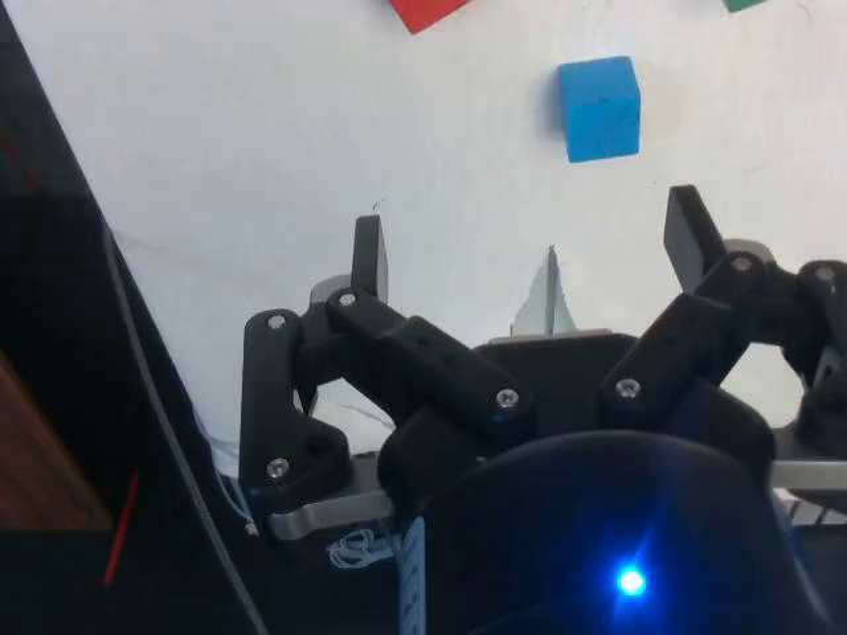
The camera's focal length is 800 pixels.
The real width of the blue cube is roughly 0.051 metres.
